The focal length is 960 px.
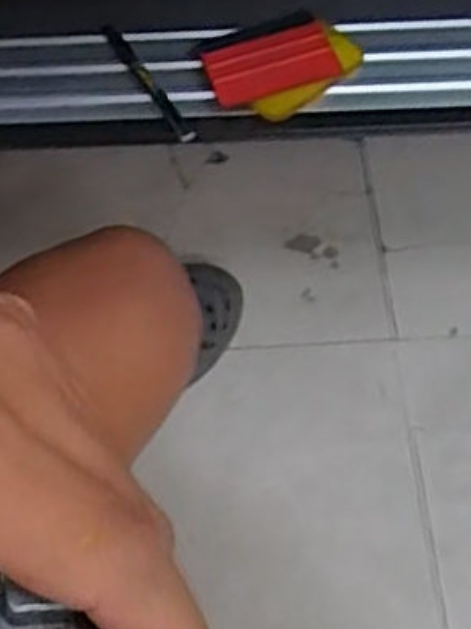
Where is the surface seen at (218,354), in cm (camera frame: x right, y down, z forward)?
(-1.8, 4.0, 98.4)

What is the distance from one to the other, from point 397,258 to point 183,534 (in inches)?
14.97

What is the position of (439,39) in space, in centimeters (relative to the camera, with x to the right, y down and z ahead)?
(15.8, -21.4, 75.2)

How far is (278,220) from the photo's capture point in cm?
106.7

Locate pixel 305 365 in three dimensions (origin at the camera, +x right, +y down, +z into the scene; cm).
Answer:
(7.2, 5.2, 100.9)

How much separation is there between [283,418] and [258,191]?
0.262 metres

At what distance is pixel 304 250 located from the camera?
1060mm

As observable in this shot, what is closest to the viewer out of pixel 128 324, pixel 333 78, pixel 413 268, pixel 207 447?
pixel 128 324

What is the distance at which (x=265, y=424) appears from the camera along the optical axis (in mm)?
979

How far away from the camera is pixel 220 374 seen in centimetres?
98.8

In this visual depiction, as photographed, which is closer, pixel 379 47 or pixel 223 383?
pixel 379 47

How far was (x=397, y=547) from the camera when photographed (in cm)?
93.3

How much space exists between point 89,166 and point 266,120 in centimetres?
40.3

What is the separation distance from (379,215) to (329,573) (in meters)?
0.390

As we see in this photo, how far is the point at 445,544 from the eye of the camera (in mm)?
936

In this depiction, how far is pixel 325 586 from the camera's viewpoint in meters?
0.917

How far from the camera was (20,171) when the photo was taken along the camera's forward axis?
1071 millimetres

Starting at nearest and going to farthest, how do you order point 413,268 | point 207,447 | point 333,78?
1. point 333,78
2. point 207,447
3. point 413,268

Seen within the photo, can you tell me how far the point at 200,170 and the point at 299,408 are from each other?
0.971ft

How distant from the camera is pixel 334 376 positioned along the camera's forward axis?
1.007 meters

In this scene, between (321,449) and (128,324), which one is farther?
(321,449)

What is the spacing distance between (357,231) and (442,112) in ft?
1.099

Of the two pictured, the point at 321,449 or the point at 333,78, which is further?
the point at 321,449
